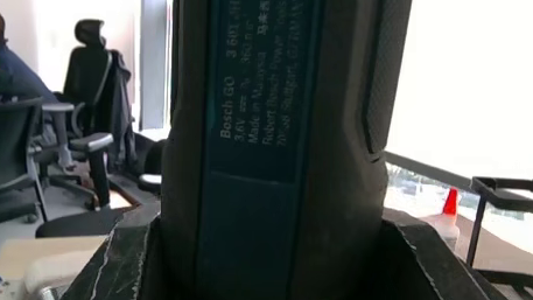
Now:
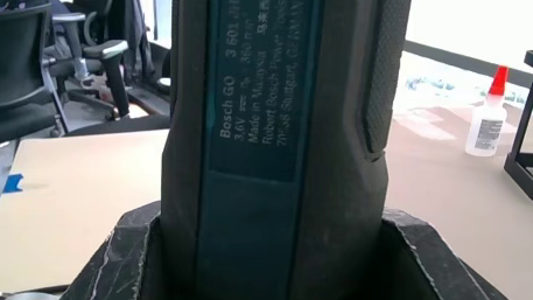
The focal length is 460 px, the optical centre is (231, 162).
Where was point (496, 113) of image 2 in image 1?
[450, 231]
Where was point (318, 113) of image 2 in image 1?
on the gripper
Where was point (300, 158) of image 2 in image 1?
on the gripper
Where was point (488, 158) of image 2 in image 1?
hidden
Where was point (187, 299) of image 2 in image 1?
on the gripper
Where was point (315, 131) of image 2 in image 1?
on the gripper
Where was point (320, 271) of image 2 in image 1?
on the gripper
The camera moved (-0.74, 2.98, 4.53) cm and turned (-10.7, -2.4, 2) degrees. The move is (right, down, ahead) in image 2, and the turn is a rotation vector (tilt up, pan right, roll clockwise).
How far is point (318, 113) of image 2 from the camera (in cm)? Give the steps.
Match in image 1: it moves with the camera, so can't triangulate
Estimated depth ≈ 6.0 cm
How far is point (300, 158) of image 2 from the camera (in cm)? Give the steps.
Match in image 1: it moves with the camera, so can't triangulate
Estimated depth ≈ 6.2 cm
